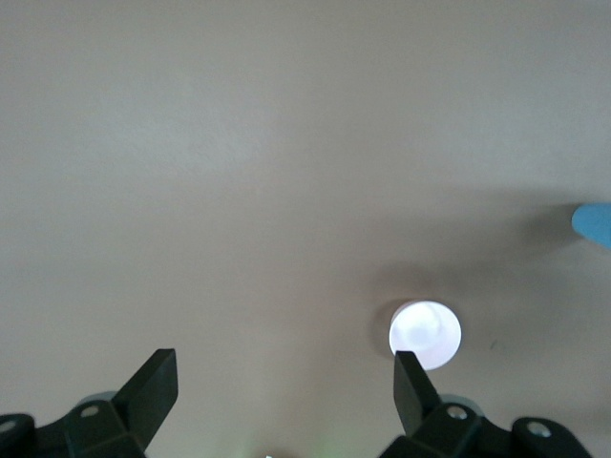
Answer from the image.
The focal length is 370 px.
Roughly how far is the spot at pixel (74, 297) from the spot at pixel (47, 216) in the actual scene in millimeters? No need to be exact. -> 149mm
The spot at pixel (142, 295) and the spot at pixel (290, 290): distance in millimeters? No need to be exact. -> 262mm
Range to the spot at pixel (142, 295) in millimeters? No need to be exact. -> 651mm
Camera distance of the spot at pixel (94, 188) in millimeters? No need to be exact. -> 623mm
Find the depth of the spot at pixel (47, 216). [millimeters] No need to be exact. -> 631mm
